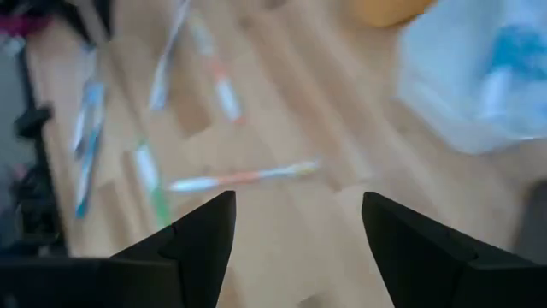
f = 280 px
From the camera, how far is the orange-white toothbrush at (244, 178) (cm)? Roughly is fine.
33 centimeters
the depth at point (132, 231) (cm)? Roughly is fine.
33 centimeters
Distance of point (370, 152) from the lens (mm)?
310 millimeters
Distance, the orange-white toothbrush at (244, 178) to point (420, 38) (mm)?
236 millimeters
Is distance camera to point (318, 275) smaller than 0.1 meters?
nope
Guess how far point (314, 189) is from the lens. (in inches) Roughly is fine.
12 inches
